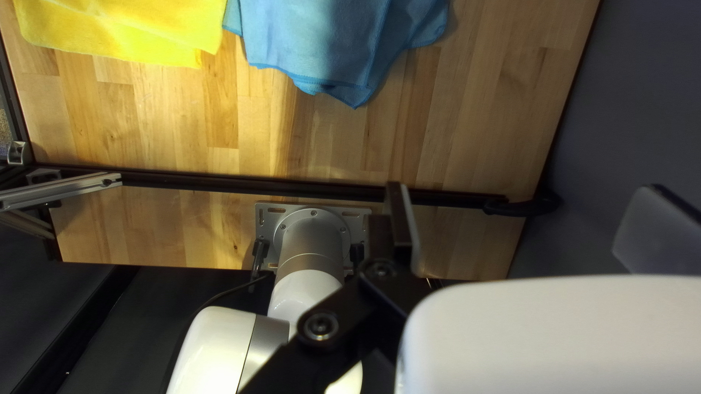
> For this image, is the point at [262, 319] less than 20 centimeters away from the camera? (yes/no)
No
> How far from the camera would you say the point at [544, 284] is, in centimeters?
7.7
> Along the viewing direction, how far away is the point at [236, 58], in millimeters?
516
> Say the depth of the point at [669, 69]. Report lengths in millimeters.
407
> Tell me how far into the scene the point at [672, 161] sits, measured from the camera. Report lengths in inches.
15.6
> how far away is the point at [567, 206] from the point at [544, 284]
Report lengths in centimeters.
55.1
